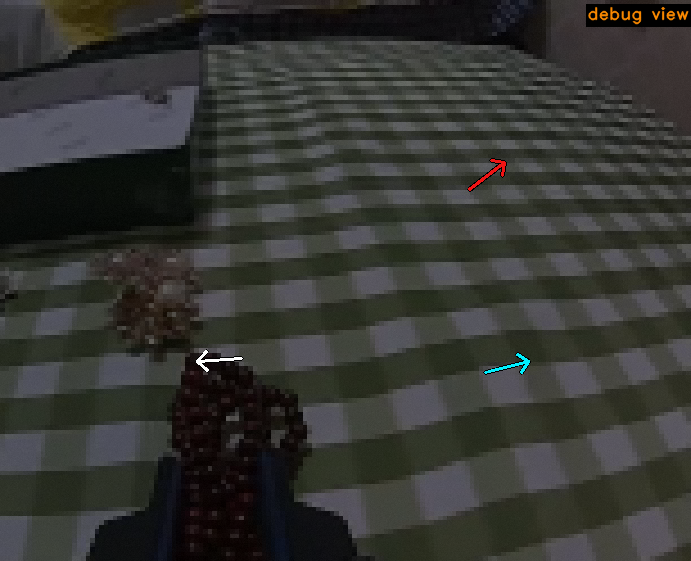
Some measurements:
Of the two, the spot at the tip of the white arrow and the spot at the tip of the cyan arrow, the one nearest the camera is the spot at the tip of the white arrow.
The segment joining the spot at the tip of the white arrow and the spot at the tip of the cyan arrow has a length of 10 centimetres.
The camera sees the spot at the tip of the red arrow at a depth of 29 centimetres.
